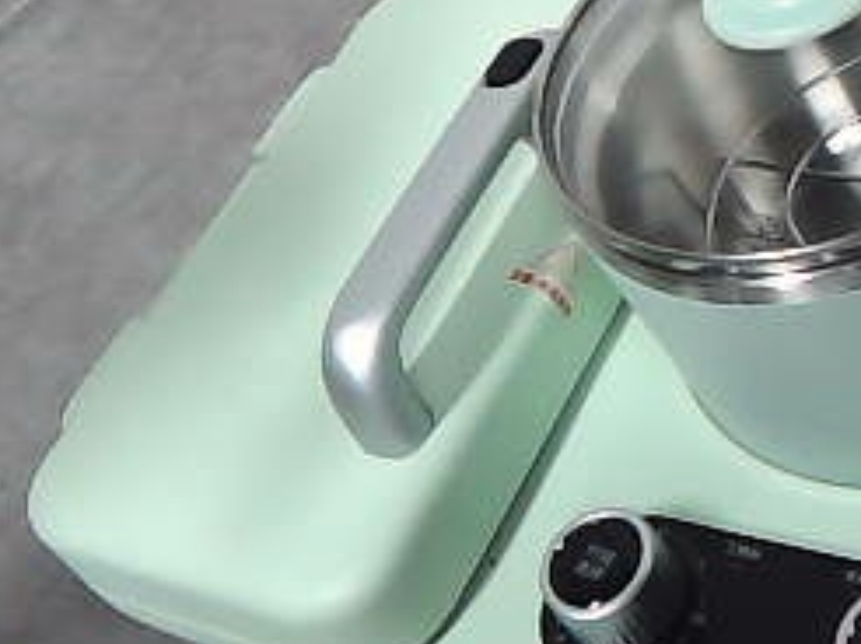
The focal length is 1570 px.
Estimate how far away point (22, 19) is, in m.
0.98
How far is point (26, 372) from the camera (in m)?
0.72
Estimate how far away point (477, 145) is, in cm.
45.3
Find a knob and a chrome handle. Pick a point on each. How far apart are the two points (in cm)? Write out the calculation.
Knob: at (614, 579), depth ~ 39.4 cm
Chrome handle: at (379, 404), depth ~ 42.7 cm
Difference across the image ~ 7.4 cm
Depth difference = 42.7 - 39.4 = 3.3 cm
Total distance = sqrt(difference across the image**2 + depth difference**2) = sqrt(7.4**2 + 3.3**2) = 8.1 cm
